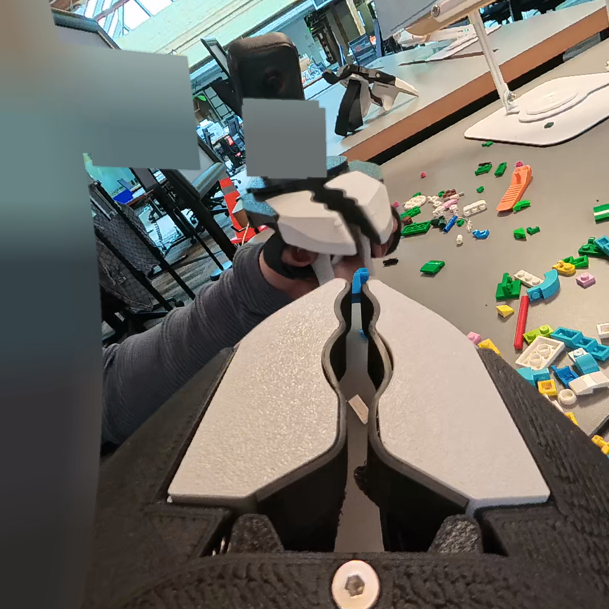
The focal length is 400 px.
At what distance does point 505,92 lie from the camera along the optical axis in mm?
537

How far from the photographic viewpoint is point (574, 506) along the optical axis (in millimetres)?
56

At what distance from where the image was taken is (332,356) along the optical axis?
0.307 ft

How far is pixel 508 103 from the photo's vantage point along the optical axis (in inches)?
21.31

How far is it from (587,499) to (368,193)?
0.181 meters

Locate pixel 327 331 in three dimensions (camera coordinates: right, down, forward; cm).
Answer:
(0.7, 0.7, 9.9)

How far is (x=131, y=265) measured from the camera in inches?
73.25

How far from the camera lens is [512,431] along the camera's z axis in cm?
6.9

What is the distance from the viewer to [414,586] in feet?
0.155

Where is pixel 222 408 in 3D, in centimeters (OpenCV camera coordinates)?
(-1.5, 2.0, 8.1)

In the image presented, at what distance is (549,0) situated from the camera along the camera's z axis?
3154 mm

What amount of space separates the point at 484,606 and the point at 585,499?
26 millimetres

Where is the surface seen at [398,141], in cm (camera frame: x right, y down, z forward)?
(17.1, -28.5, 68.8)

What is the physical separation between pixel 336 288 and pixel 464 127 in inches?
25.07

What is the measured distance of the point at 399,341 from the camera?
93 mm

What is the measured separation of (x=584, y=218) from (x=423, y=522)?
1.026ft
